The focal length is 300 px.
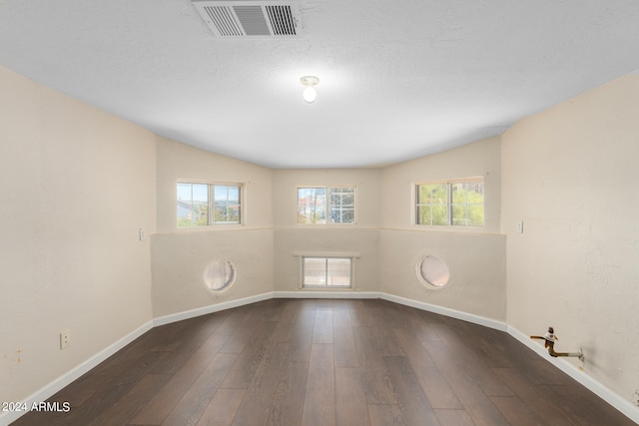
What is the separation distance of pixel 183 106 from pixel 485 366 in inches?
131

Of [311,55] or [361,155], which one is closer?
[311,55]

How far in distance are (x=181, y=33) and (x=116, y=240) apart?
2.18 metres

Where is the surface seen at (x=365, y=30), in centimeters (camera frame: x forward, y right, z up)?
(141, 22, 86)

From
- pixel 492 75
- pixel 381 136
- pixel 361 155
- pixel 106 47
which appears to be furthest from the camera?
pixel 361 155

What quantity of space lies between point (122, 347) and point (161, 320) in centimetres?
59

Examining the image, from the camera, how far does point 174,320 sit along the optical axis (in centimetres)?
356

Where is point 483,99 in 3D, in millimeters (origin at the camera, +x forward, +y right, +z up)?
(2277, 1253, 868)

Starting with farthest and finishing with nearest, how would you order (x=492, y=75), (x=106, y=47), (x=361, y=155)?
(x=361, y=155)
(x=492, y=75)
(x=106, y=47)

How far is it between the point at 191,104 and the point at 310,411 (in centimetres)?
240

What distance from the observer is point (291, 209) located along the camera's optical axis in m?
4.77

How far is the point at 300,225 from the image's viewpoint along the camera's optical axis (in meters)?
4.73

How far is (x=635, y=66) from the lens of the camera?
179 centimetres

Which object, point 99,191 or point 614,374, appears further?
point 99,191

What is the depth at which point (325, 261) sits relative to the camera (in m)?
4.79

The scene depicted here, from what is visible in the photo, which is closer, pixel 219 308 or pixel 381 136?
pixel 381 136

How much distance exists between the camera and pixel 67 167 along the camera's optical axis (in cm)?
229

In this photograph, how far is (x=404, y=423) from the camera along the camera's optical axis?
73.4 inches

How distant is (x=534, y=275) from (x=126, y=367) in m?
3.74

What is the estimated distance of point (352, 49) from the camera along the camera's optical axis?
61.6 inches

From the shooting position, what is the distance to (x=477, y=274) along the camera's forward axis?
349 cm

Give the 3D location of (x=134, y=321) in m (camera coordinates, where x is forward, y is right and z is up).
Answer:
(3.08, -1.91, -1.12)

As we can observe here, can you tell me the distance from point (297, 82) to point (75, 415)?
261 centimetres
